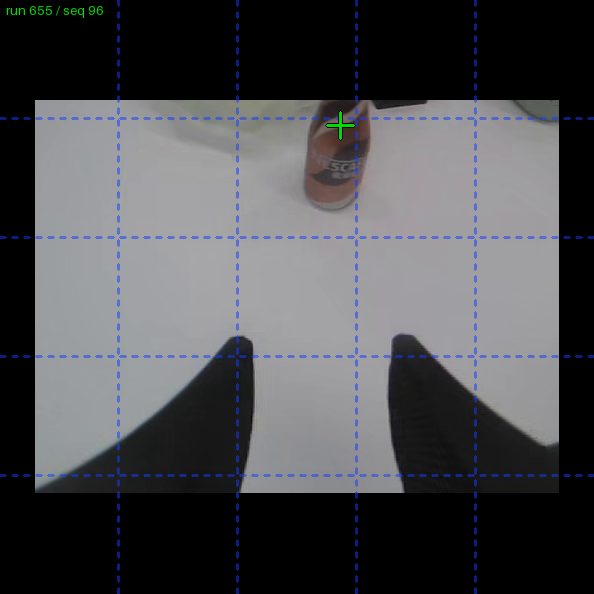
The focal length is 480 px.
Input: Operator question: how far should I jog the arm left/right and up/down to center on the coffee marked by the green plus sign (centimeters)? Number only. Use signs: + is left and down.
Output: (-1.8, -2.2)
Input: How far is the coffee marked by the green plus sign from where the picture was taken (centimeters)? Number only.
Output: 40.5
